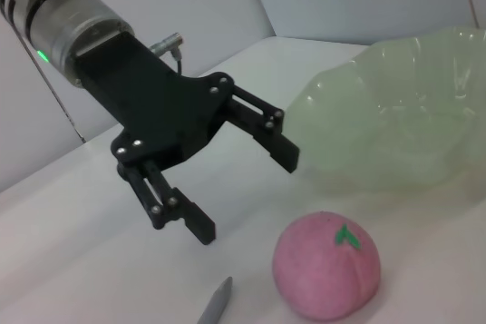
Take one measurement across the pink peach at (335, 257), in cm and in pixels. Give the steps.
True span ≈ 6.6 cm
Edge pixels: (285, 298), (366, 232)
Span in the image = √((366 - 285)² + (298 - 232)²) = 104 px
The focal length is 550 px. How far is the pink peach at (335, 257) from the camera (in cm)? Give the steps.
Distance = focal length × true span / span in the image = 550 × 6.6 / 104 = 34.9 cm
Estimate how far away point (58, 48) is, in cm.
36.0
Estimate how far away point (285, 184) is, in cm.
50.8
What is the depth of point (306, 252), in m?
0.34
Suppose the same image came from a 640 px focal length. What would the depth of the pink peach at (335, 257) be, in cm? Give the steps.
Distance = focal length × true span / span in the image = 640 × 6.6 / 104 = 40.6 cm
